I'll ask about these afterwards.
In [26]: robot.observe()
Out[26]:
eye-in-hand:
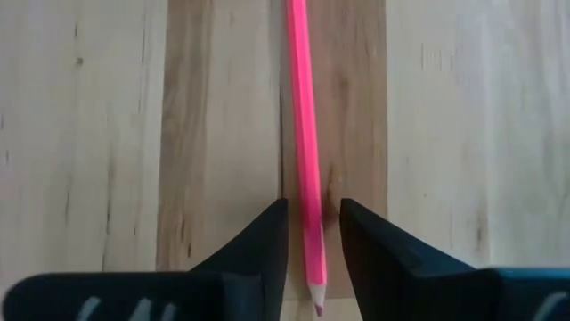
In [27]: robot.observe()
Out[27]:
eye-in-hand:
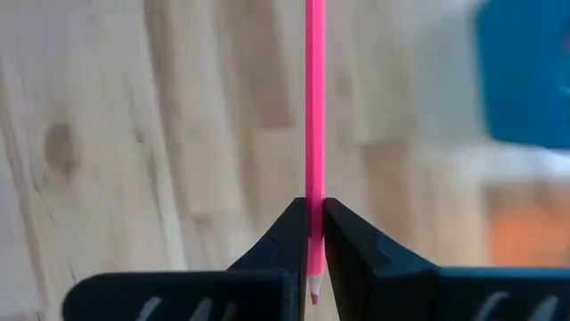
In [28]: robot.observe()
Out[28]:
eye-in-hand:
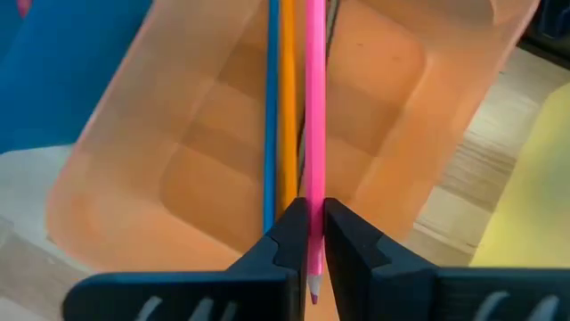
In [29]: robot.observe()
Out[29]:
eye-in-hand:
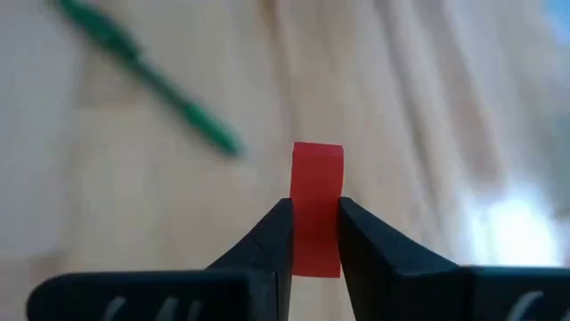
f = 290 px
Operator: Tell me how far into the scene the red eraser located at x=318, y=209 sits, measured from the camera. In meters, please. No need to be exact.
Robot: Around 0.10m
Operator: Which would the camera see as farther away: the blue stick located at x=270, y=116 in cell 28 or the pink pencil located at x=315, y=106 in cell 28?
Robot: The blue stick
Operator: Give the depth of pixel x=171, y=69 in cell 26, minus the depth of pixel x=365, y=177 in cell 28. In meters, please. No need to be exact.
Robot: -0.07m
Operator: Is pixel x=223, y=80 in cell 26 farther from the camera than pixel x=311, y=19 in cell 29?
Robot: No
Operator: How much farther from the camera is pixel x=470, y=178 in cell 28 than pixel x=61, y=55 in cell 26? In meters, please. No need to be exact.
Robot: 0.08m
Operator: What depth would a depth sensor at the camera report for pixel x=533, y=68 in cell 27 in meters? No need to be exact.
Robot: Around 0.17m
